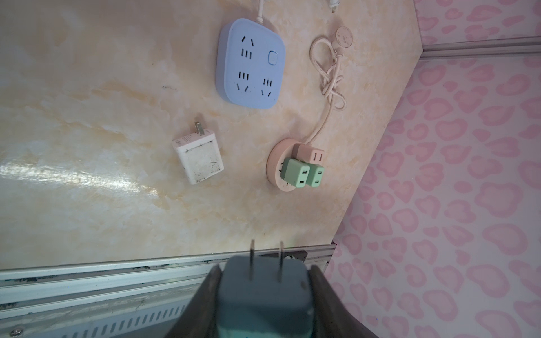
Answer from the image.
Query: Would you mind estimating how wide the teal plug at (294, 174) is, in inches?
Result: 2.0 inches
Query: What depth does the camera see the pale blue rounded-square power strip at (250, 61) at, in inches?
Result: I'd estimate 10.0 inches.
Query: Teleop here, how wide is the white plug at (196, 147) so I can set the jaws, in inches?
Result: The white plug at (196, 147): about 2.0 inches.
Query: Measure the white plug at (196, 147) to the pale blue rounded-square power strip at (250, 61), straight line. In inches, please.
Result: approx 5.1 inches
